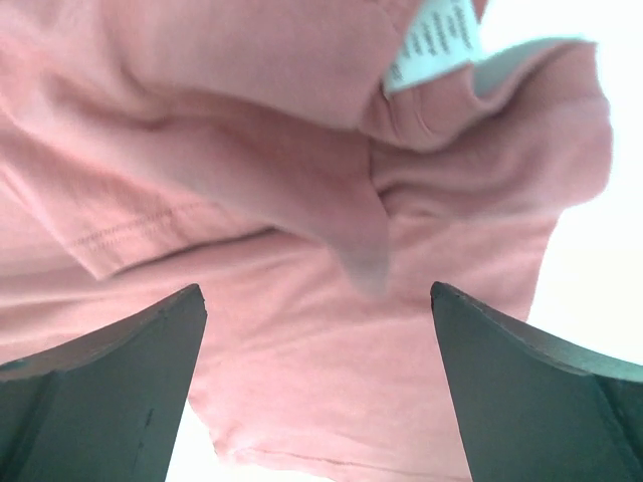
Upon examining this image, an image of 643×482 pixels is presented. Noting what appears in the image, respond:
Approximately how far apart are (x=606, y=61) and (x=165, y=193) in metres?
0.189

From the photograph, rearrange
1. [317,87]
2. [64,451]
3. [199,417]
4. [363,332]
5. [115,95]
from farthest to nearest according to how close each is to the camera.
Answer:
[199,417] > [363,332] > [115,95] > [317,87] > [64,451]

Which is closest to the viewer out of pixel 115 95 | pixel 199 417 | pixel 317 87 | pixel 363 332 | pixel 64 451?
pixel 64 451

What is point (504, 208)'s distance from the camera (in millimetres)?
134

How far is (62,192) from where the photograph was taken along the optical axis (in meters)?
0.182

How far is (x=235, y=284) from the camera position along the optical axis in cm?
21.5

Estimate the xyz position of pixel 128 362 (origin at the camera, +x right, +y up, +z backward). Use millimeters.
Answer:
(-45, -27, -90)

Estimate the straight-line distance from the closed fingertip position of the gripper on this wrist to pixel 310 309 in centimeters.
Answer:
7.0

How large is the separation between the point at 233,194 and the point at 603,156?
0.128m

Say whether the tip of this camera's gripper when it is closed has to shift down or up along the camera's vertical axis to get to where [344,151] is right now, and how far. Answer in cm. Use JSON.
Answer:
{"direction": "up", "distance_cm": 5.7}

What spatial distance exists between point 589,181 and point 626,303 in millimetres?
101

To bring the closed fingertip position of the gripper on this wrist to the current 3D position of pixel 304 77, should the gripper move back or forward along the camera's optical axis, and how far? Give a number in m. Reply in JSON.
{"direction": "back", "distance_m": 0.024}

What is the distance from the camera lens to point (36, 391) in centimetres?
6.1

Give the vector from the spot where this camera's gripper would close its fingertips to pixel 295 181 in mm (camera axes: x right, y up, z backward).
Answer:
(-9, 43, -5)

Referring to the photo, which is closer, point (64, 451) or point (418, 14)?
point (64, 451)

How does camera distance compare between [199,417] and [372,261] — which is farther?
[199,417]

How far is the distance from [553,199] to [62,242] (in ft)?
0.699

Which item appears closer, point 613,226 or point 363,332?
point 613,226

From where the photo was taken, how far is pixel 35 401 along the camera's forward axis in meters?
0.061

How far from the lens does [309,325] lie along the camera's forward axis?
22.4 centimetres

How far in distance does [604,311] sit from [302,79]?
7.16 inches

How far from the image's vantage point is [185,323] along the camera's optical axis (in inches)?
4.95

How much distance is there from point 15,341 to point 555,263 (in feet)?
1.134

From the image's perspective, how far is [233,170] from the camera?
0.154 m

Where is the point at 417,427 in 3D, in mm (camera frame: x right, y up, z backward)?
(64, -120, -255)

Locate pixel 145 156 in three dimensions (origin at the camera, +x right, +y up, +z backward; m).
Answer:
(-0.071, 0.036, -0.157)

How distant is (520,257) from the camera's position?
0.179 m
